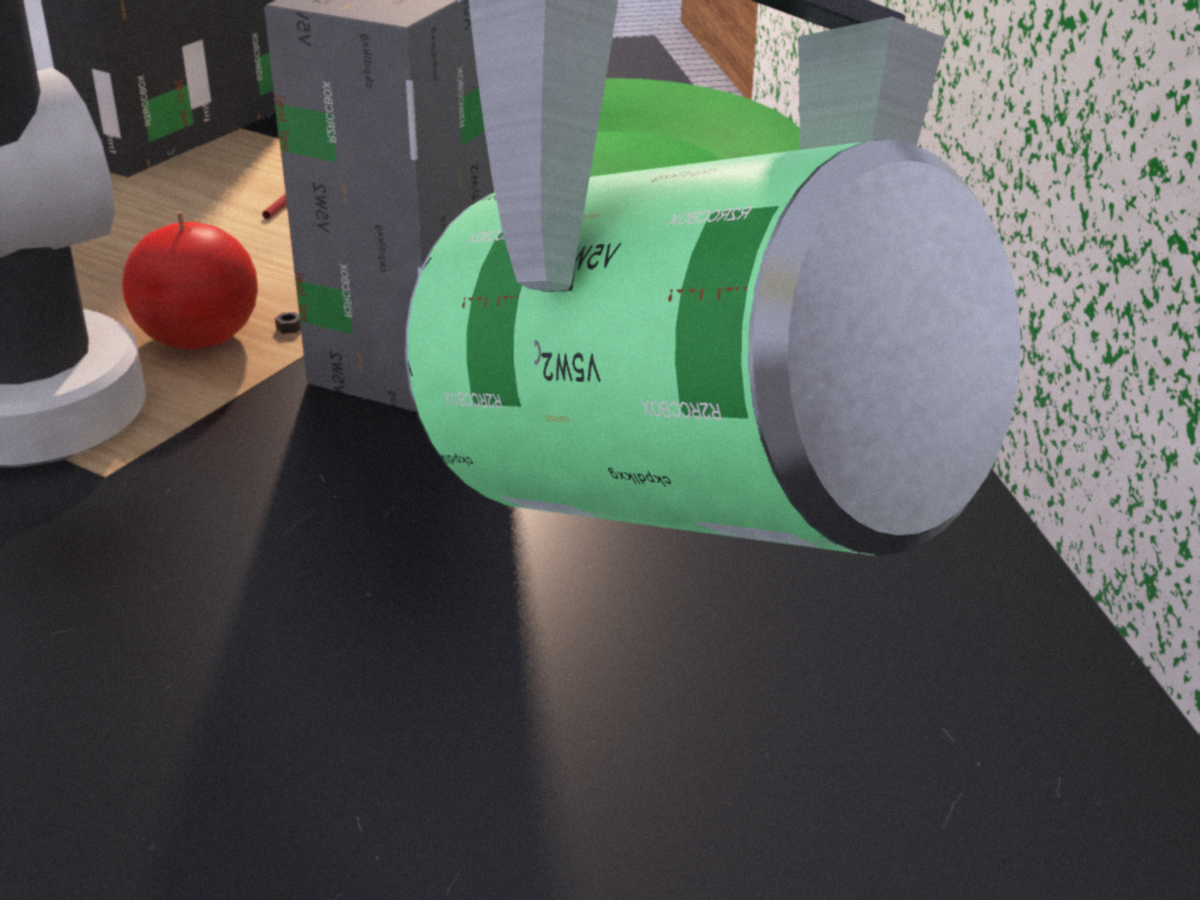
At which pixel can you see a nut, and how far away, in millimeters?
(288, 322), 830 millimeters

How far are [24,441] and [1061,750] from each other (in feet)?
1.581

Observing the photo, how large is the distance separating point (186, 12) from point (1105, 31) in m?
0.598

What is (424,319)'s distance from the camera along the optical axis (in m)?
0.317

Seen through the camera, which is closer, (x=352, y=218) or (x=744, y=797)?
(x=744, y=797)

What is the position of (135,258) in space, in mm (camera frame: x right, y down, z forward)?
(-243, -100, 786)

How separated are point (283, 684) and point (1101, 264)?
1.555 feet

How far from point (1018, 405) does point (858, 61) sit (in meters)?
0.606

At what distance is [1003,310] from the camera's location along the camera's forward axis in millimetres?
283

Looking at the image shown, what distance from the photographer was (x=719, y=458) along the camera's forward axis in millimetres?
259

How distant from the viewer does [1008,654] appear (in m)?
0.612

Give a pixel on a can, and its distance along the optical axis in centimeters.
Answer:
(733, 351), 24.8 centimeters

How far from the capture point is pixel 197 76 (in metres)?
1.040

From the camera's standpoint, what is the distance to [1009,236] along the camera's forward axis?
887 millimetres

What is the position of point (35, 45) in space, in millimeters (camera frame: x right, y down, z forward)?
(-1184, -849, 3154)

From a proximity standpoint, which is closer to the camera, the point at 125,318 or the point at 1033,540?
the point at 1033,540

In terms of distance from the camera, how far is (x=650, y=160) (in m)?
1.038

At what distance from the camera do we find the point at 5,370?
2.335 ft
